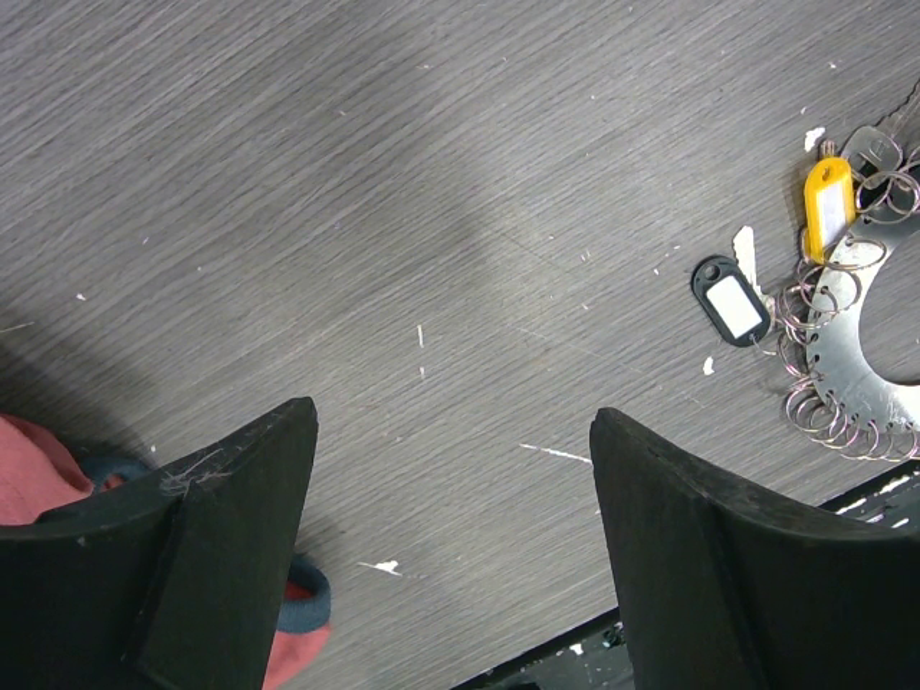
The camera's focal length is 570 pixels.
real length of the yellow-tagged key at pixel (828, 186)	3.9 cm
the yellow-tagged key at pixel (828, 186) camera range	23.3 cm
